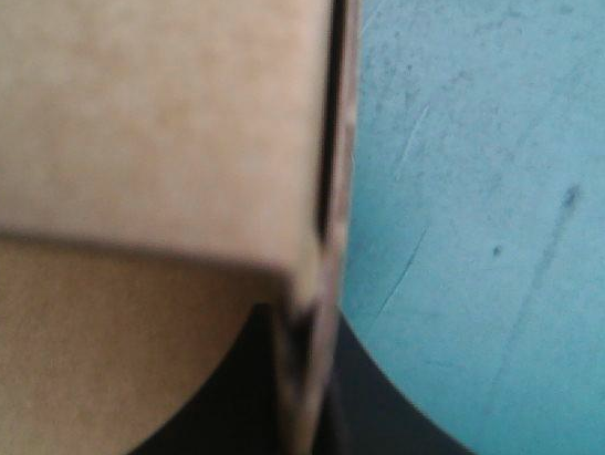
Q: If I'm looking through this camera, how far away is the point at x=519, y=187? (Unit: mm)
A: About 232 millimetres from the camera.
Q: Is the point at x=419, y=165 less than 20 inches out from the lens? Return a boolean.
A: True
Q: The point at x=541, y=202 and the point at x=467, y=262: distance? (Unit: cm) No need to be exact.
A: That's roughly 4 centimetres.
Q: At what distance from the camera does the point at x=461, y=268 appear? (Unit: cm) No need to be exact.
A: 24 centimetres from the camera.
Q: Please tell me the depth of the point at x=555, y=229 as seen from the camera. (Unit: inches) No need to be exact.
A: I'd estimate 9 inches.
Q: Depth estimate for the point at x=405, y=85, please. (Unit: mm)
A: I'd estimate 226 millimetres.
